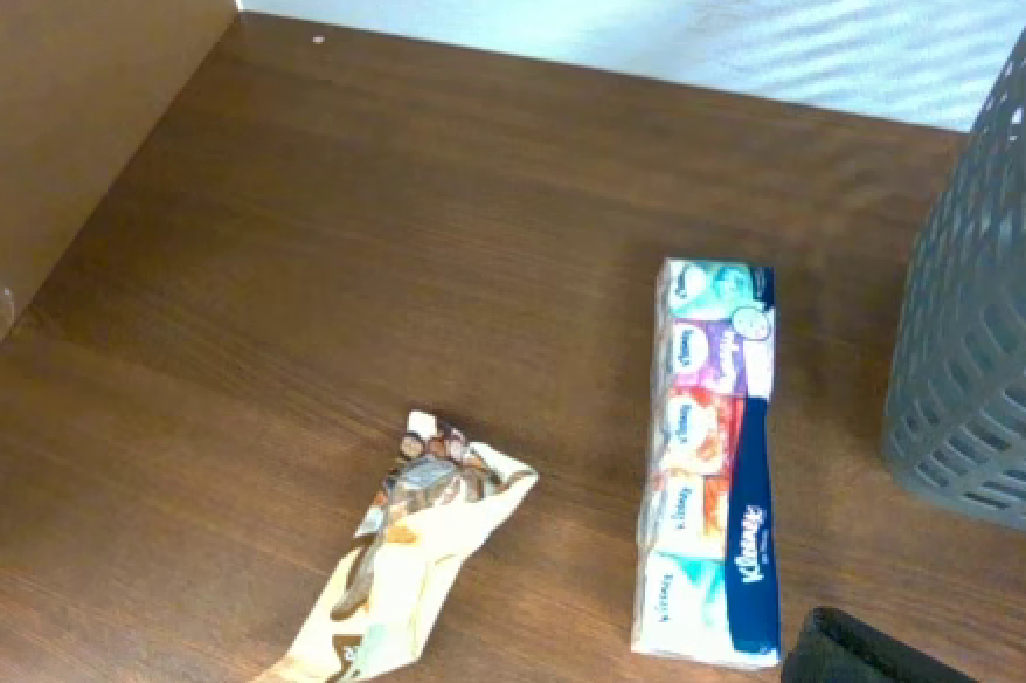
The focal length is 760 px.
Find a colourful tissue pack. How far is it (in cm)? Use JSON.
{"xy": [704, 585], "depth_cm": 43.1}
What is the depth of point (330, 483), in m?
0.555
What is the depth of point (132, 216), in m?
0.705
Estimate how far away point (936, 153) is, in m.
0.615
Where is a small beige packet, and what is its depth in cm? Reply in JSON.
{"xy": [456, 485], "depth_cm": 48.1}
